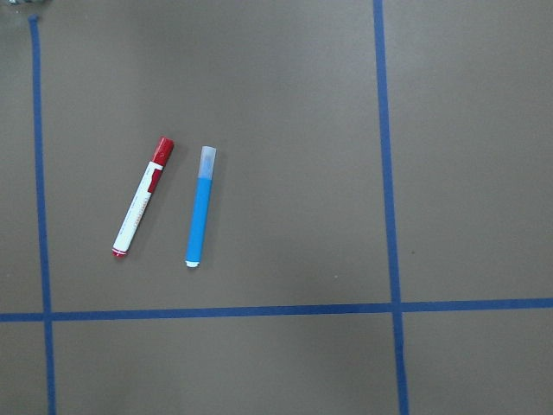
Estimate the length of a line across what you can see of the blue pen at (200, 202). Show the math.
Real span ≈ 13.1 cm
Edges: (191, 266), (209, 147)
Apparent span = √((209 − 191)² + (266 − 147)²) = 120 px
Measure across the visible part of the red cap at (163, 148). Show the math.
Real span ≈ 3.0 cm
Edges: (157, 163), (168, 139)
Apparent span = √((168 − 157)² + (163 − 139)²) = 26 px
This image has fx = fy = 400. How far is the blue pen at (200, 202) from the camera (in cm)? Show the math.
Distance from the camera = focal length × real span / apparent span = 400 × 13.1 / 120 = 43.7 cm
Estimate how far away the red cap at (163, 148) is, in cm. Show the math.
Distance from the camera = focal length × real span / apparent span = 400 × 3.0 / 26 = 46.2 cm
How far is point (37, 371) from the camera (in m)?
0.46
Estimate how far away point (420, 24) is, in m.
0.43
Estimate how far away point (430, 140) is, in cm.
42.1
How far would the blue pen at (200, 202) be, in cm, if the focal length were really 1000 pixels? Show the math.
Distance from the camera = focal length × real span / apparent span = 1000 × 13.1 / 120 = 109.2 cm
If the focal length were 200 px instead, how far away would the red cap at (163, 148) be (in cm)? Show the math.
Distance from the camera = focal length × real span / apparent span = 200 × 3.0 / 26 = 23.1 cm
